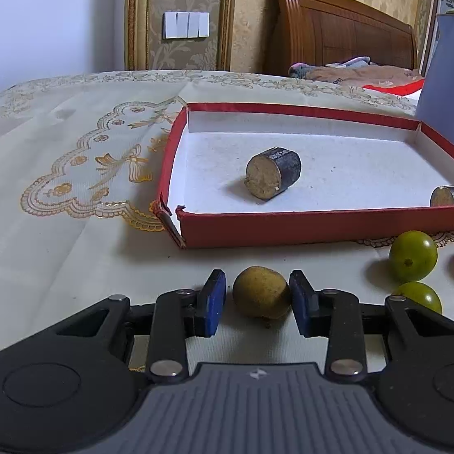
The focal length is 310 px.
Length of the dark cylindrical fruit chunk at column 272, row 170?
[a] 8.3 centimetres
[b] 2.8 centimetres
[c] 1.6 centimetres
[d] 4.8 centimetres
Answer: [d] 4.8 centimetres
open gripper how much for the dark cylindrical fruit chunk at column 272, row 170?
[a] 0.8 centimetres
[b] 2.1 centimetres
[c] 3.4 centimetres
[d] 1.3 centimetres
Answer: [c] 3.4 centimetres
Give me the range from the camera to the red-rimmed white cardboard tray at column 370, row 170.
[a] 16.9 centimetres
[b] 30.7 centimetres
[c] 9.3 centimetres
[d] 5.2 centimetres
Answer: [b] 30.7 centimetres
